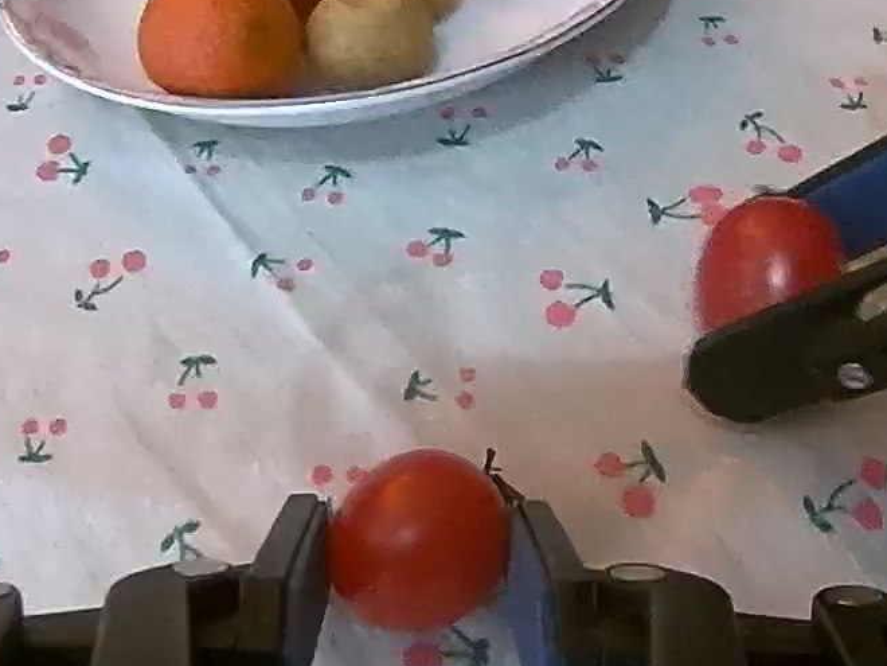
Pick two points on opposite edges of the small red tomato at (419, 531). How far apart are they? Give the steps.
True size ≈ 2.8 cm
Edges: (419, 450), (419, 633)
Size in pixels = 633 - 450 = 183 px
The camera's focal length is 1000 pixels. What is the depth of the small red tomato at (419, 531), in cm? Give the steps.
Distance from the camera = focal length · true size / size in pixels = 1000 · 2.8 / 183 = 15.3 cm
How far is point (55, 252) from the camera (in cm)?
22.1
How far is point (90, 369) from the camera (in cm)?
20.1
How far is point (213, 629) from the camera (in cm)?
10.4
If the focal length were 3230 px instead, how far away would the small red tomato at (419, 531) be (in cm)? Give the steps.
Distance from the camera = focal length · true size / size in pixels = 3230 · 2.8 / 183 = 49.4 cm
